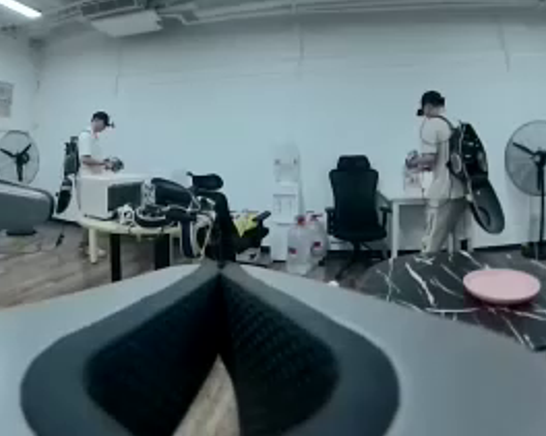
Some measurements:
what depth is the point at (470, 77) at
about 2.94 m
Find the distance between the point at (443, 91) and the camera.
about 3.02 m
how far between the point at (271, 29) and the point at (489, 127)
about 2.66 m
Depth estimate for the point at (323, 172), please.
about 3.38 m
